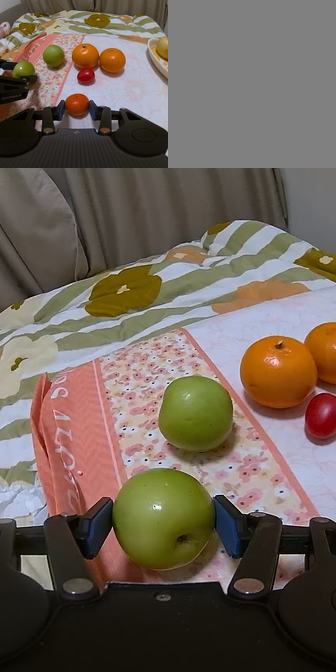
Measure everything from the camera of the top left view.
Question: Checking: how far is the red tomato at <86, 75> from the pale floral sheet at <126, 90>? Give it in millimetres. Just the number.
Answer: 90

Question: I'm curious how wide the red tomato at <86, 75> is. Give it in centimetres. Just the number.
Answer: 3.6

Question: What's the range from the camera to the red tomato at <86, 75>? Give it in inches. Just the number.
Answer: 7.4

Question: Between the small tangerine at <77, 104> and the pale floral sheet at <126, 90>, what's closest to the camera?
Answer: small tangerine

